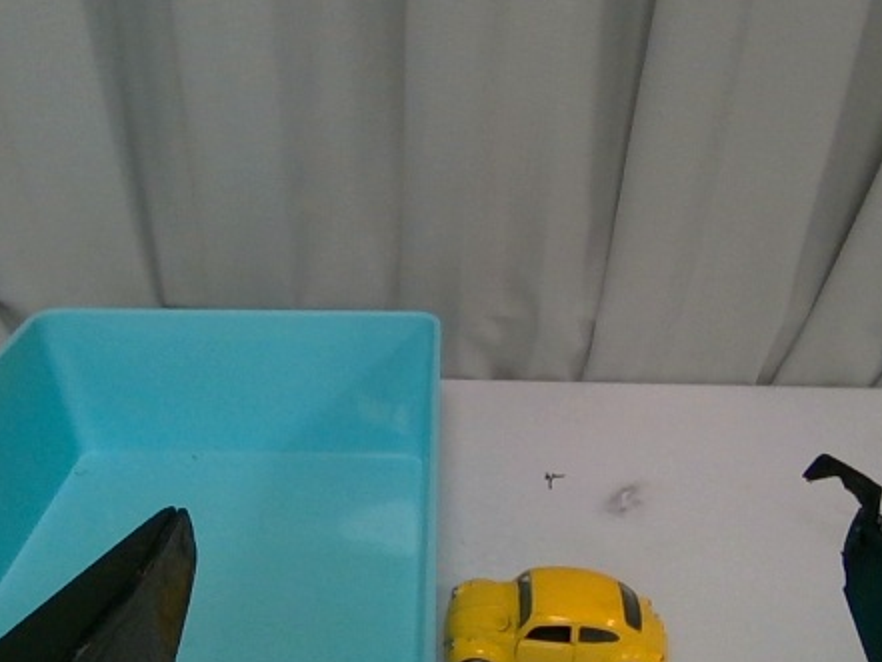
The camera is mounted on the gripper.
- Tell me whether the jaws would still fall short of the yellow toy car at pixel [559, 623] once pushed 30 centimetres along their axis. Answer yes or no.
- No.
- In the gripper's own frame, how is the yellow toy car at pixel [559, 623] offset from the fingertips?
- Go 4.9 centimetres right, 22.0 centimetres down and 17.3 centimetres forward.
